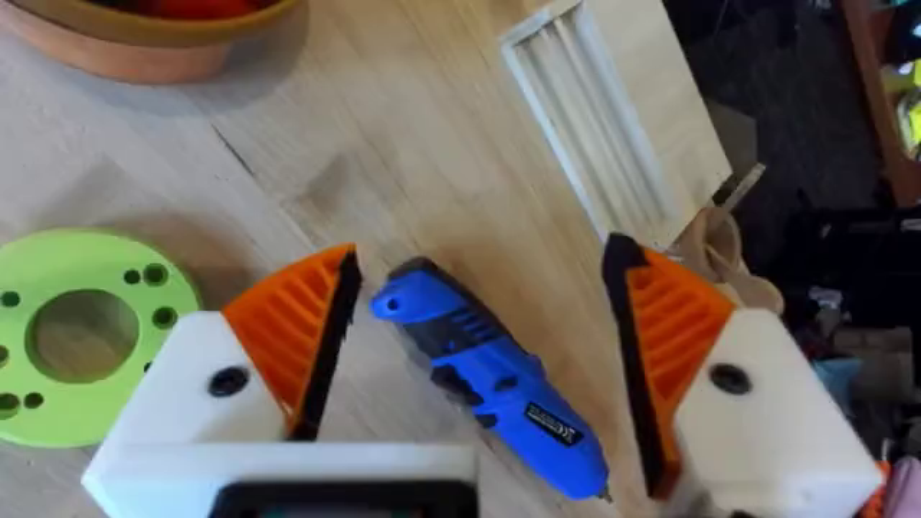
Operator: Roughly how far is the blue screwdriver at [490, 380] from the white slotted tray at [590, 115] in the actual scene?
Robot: approximately 20.1 cm
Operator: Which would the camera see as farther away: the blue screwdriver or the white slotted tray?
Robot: the white slotted tray
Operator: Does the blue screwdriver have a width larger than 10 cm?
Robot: no
